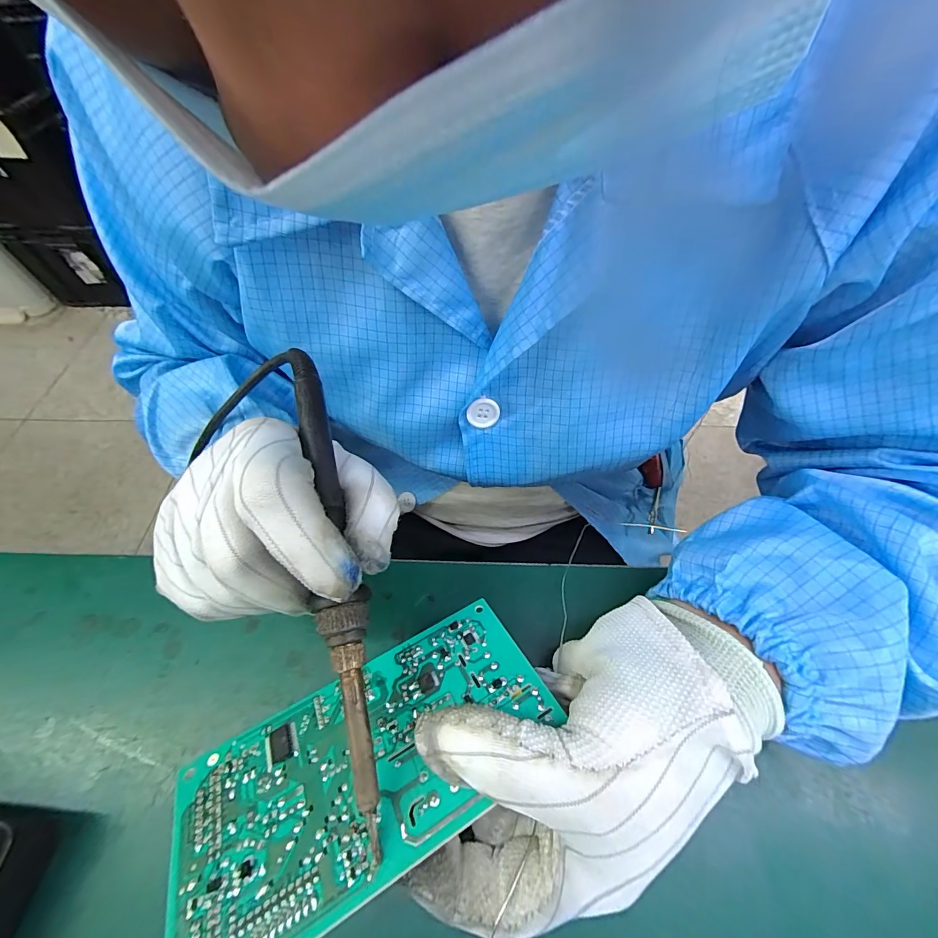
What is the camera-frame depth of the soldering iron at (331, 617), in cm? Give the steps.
Opposite edges: (261, 363), (374, 864)
Actual size across the line of sight ≈ 21.6 cm
Apparent size = sqrt((374 - 261)^2 + (864 - 363)^2) = 514 px
Focal length ≈ 410 px
Depth = focal length * actual size / apparent size = 410 * 21.6 / 514 = 17.2 cm
